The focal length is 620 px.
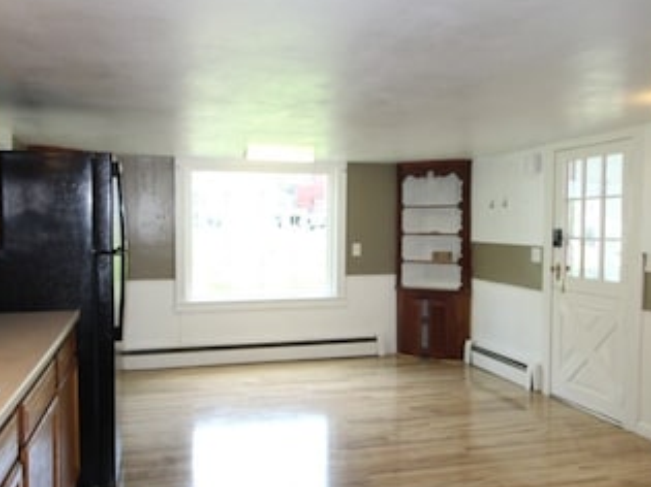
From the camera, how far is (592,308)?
187 inches

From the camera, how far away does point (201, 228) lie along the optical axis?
6.18 m

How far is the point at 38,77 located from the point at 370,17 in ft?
5.41

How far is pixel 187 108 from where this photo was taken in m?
3.50

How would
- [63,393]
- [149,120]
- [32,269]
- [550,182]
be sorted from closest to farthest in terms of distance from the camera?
1. [63,393]
2. [32,269]
3. [149,120]
4. [550,182]

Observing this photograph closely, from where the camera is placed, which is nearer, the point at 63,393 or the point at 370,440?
the point at 63,393

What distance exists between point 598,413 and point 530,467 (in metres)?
1.27

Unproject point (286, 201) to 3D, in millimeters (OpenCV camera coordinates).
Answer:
(-412, -434, 6481)

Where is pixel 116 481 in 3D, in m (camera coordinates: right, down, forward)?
(-1.14, 1.30, 3.34)

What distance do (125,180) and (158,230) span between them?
1.82 ft

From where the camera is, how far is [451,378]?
5723 mm

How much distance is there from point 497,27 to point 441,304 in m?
4.64

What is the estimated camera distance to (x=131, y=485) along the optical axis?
3.34 meters

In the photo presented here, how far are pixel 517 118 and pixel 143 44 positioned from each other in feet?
8.14

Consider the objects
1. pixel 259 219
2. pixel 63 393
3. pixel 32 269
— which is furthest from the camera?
pixel 259 219

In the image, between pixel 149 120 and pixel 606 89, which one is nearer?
pixel 606 89

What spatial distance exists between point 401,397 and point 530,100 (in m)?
2.74

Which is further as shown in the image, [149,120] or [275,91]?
[149,120]

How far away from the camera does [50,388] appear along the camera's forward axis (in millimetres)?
2452

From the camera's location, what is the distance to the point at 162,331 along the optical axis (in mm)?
5945

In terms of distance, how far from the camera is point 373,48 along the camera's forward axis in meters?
2.32

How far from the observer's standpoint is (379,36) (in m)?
2.18

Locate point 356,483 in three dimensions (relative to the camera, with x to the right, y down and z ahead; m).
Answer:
(0.17, 1.33, 3.41)
